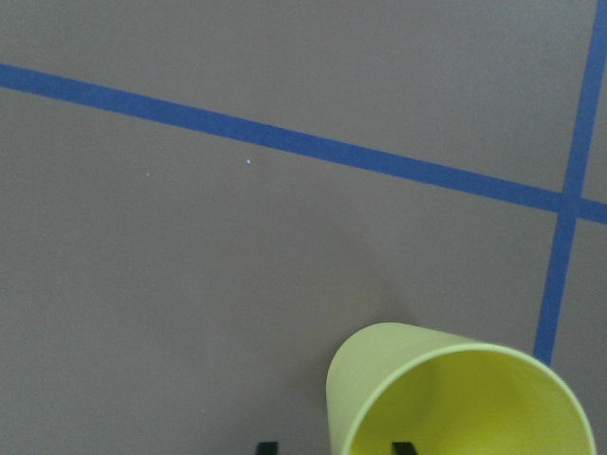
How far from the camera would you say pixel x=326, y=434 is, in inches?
Around 8.0 inches
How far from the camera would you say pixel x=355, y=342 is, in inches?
Around 7.6 inches
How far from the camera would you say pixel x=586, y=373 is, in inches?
Around 8.6 inches
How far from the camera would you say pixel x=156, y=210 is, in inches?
Around 7.7 inches
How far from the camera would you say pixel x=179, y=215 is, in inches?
Around 7.8 inches
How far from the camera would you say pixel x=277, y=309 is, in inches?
Around 7.9 inches
